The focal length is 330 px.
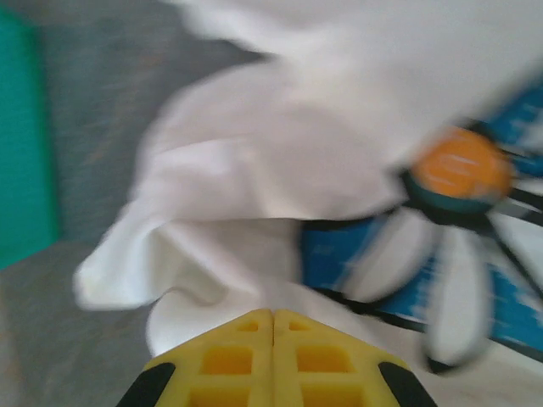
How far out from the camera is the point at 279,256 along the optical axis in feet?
0.771

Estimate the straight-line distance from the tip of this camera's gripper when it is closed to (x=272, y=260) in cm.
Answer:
13.8

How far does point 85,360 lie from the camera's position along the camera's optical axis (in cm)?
44.4

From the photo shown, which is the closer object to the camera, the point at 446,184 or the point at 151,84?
the point at 446,184

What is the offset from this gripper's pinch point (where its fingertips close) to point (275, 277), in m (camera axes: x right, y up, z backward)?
(0.000, -0.017, -0.132)

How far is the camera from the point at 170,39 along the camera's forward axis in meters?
0.289

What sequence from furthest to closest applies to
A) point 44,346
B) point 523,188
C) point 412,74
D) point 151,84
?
point 44,346, point 151,84, point 412,74, point 523,188

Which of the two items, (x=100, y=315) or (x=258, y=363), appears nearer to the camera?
(x=258, y=363)

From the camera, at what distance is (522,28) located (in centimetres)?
16.1

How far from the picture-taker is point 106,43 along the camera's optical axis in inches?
13.32

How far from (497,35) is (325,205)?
133 millimetres

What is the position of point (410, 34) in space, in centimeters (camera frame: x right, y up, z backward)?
(7.7, 9.5, -18.8)

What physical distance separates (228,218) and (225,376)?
0.579 ft

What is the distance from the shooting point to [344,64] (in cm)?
21.0

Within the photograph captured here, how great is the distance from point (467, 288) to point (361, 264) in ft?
0.203

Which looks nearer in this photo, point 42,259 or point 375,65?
point 375,65

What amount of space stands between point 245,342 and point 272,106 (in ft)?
0.647

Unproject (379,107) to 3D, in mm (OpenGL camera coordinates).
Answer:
(64, 57, -201)

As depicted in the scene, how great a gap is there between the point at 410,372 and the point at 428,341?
0.546 feet

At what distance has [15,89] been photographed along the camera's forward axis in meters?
0.381

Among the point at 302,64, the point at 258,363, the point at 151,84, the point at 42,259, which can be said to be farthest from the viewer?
the point at 42,259

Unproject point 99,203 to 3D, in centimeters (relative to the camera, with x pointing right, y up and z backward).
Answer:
(-20.2, -0.3, -38.0)

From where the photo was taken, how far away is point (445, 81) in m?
0.181

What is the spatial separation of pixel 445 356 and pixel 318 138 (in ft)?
0.514

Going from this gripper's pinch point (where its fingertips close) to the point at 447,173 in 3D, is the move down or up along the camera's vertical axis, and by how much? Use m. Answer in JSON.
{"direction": "up", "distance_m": 0.050}

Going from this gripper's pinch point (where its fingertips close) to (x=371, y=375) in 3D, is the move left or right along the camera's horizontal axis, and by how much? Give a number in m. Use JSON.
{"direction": "right", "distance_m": 0.017}

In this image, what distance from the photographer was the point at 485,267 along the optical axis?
181mm
